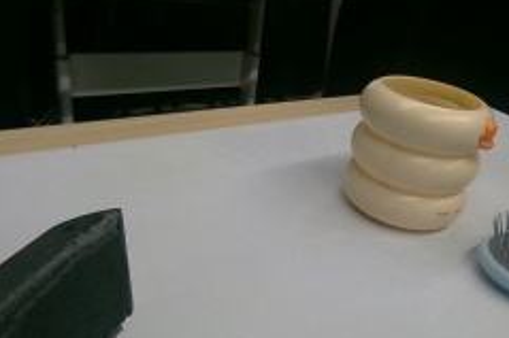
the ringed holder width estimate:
3.8 inches.
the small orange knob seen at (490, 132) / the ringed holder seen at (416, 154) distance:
2.2 inches.
